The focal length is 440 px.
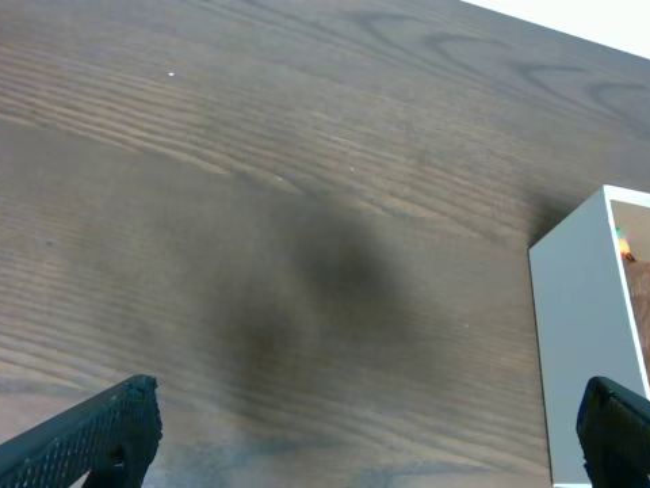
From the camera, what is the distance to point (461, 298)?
0.345 meters

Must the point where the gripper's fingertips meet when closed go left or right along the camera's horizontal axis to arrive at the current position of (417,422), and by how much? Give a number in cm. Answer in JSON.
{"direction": "right", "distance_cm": 5.7}

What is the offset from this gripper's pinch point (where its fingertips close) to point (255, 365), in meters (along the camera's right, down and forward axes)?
(-0.054, 0.048, 0.207)

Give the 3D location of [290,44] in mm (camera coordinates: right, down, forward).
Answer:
(-34, -205, 455)

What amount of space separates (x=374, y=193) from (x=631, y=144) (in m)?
0.316

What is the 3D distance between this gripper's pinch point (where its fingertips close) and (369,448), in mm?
217

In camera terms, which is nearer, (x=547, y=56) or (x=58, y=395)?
(x=58, y=395)

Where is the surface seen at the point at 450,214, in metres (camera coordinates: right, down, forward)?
(0.111, -0.026, 0.382)

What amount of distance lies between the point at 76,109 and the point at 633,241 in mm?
470

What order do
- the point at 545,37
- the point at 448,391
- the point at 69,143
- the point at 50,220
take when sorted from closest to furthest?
the point at 448,391
the point at 50,220
the point at 69,143
the point at 545,37

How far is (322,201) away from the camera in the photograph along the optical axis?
37.0 cm

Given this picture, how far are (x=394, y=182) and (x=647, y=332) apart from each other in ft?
0.730

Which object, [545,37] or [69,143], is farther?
[545,37]

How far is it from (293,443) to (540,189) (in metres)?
0.319

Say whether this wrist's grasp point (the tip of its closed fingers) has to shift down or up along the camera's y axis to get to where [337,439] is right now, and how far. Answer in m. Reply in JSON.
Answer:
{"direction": "down", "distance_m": 0.094}

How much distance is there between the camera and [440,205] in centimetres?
38.5

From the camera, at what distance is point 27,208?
0.334 meters

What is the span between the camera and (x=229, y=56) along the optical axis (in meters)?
0.435

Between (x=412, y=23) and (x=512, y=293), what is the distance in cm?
33.4

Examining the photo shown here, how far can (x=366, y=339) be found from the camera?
0.320 m

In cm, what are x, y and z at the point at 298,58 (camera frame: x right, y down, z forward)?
(-2.6, -18.6, 44.6)

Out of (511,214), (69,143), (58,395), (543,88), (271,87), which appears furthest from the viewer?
(543,88)

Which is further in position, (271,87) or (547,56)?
(547,56)

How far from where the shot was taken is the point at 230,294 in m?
0.323

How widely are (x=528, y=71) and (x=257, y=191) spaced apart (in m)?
0.354

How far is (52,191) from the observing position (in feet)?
1.126

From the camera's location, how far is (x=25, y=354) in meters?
0.289
